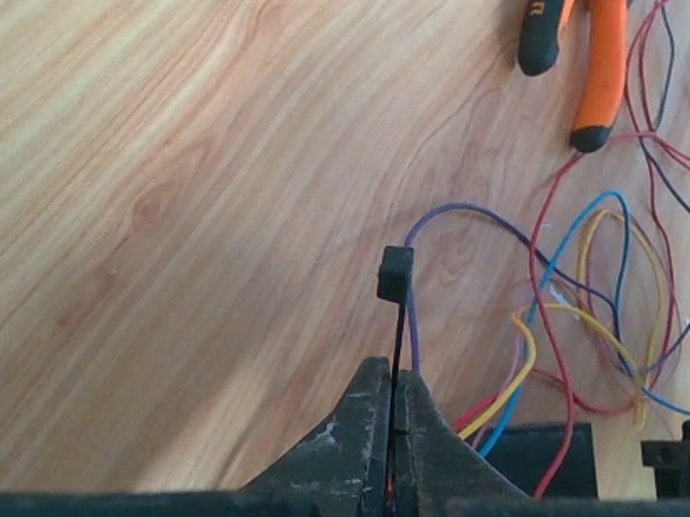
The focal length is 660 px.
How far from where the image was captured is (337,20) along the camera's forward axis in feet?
0.62

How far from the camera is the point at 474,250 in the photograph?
22.2 cm

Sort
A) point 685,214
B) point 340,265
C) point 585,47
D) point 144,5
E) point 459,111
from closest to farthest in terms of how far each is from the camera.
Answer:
1. point 144,5
2. point 340,265
3. point 459,111
4. point 585,47
5. point 685,214

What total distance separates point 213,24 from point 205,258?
5.6 centimetres

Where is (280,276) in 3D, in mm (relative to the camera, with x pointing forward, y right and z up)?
(165, -16, -5)

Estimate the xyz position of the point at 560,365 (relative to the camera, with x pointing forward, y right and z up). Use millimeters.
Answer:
(254, 86, -43)

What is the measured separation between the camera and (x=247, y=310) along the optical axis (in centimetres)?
15.8

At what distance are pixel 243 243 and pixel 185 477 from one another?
55 millimetres

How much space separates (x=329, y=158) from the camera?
0.18 meters

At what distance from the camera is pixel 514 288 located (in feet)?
0.78

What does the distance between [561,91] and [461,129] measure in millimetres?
79

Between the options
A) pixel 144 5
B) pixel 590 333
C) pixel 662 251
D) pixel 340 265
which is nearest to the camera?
pixel 144 5

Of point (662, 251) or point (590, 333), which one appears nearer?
point (590, 333)

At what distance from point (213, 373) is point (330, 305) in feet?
0.13

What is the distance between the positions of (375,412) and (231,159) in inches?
3.05

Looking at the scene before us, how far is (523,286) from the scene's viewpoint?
0.792ft

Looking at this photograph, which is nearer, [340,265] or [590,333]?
[340,265]

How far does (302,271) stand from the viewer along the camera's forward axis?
170 mm

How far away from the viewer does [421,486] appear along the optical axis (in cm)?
7.8

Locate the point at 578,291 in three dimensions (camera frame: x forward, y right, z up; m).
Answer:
(0.271, 0.099, -0.014)

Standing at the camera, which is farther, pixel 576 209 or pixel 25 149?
pixel 576 209

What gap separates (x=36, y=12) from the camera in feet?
0.43

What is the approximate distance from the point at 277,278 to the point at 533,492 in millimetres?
112
